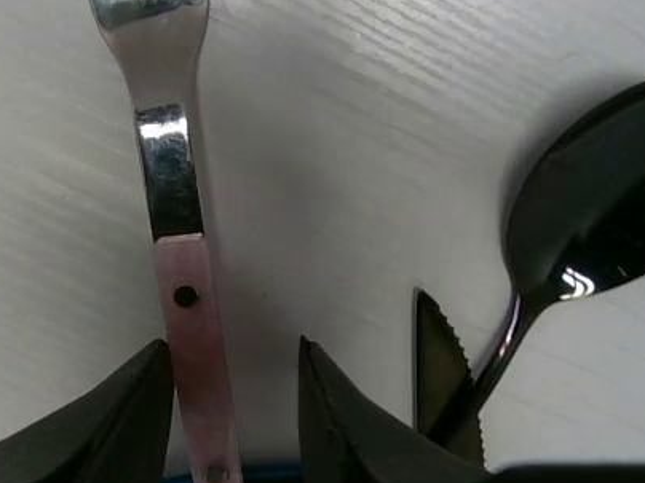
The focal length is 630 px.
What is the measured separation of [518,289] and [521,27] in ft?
0.182

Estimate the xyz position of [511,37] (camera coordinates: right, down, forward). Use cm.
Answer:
(3.7, -4.0, 13.1)

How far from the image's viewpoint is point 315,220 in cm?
14.0

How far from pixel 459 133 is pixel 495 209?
1.9cm

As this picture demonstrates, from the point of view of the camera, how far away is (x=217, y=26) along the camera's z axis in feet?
0.413

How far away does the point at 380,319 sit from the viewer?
148 millimetres

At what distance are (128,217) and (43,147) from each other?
0.023 m

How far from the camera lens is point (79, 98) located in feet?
0.419

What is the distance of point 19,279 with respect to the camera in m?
0.139

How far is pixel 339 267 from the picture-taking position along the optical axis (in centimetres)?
14.3

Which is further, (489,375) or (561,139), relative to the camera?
(489,375)

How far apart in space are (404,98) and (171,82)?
1.87 inches

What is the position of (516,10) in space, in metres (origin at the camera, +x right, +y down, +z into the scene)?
(0.038, -0.045, 0.129)

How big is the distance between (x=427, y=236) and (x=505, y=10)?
4.8 centimetres

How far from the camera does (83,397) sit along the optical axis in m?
0.099

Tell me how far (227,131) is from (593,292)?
0.277ft

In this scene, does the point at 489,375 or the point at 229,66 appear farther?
the point at 489,375

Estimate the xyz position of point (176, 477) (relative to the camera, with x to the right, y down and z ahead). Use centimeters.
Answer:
(-3.8, 6.2, 15.7)

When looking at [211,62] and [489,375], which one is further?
[489,375]

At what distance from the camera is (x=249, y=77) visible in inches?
5.09

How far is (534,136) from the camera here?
137mm
